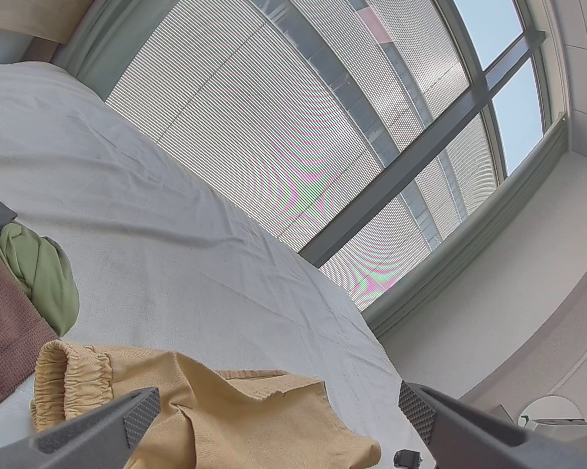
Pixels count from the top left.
Q1. the depth at pixel (501, 206)?
(a) 17.4 ft (b) 8.3 ft (c) 5.7 ft (d) 12.0 ft
A1. c

Q2. Which is farther away in this picture, pixel (484, 181) or pixel (281, 195)?
(a) pixel (484, 181) (b) pixel (281, 195)
A2. a

Q3. Which is nearer to the camera, would you say: pixel (361, 271) or pixel (304, 33)?
(a) pixel (304, 33) (b) pixel (361, 271)
A3. a

Q4. How much distance separates the camera from pixel (156, 63)?
(a) 0.8 ft (b) 5.3 ft (c) 1.5 ft (d) 2.8 ft
A4. d

Q5. How far is pixel (356, 230) from where the picture was taken?
(a) 2.6 ft (b) 9.7 ft (c) 18.5 ft (d) 5.1 ft
A5. d

